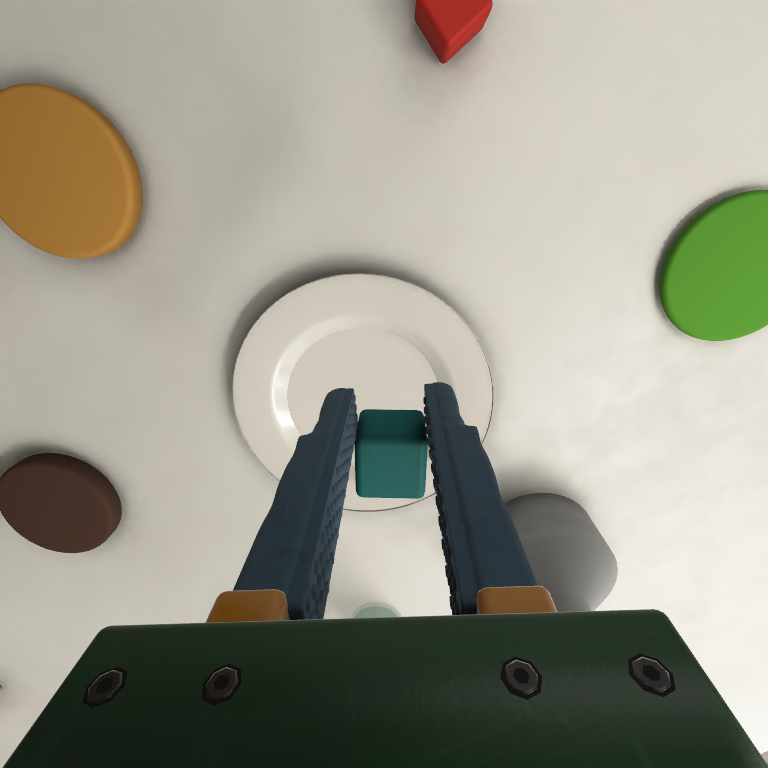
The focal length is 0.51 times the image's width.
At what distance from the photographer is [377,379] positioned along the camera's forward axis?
31.7 centimetres

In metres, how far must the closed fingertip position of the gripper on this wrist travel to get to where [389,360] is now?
0.146

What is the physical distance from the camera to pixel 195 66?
0.814ft

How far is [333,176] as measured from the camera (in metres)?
0.269

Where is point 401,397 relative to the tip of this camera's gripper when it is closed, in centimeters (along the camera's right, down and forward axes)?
(1.1, 0.2, 15.5)

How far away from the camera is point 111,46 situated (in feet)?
0.805

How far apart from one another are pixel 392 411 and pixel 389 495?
0.035 metres

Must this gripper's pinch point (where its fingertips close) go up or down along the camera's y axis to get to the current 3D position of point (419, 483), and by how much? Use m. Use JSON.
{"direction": "down", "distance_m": 0.031}

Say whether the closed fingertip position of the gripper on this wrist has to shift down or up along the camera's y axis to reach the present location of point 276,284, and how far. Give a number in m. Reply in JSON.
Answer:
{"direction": "up", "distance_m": 0.080}

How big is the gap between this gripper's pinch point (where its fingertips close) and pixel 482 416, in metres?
0.168

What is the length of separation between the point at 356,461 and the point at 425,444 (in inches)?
1.08

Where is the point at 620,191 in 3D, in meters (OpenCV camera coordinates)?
(0.155, -0.126, 0.268)

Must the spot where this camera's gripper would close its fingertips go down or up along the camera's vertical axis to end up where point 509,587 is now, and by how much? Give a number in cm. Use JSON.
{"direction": "down", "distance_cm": 2.7}

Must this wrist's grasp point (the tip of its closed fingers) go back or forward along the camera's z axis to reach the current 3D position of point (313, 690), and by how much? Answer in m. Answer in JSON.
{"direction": "back", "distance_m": 0.118}

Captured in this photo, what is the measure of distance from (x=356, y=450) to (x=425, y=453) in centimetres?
2.6

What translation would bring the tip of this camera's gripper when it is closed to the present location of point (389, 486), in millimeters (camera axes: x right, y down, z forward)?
(0, 32, -7)

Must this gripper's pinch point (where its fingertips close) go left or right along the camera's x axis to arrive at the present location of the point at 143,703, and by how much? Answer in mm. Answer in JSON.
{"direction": "left", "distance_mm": 32}

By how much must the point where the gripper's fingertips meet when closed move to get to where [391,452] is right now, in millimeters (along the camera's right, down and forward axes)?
(0, 18, -13)

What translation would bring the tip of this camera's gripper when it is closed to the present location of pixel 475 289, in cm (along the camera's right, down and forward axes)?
(6.3, -7.6, 12.6)

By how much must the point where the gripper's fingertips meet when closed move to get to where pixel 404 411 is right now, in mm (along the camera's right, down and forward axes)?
(6, 3, 7)
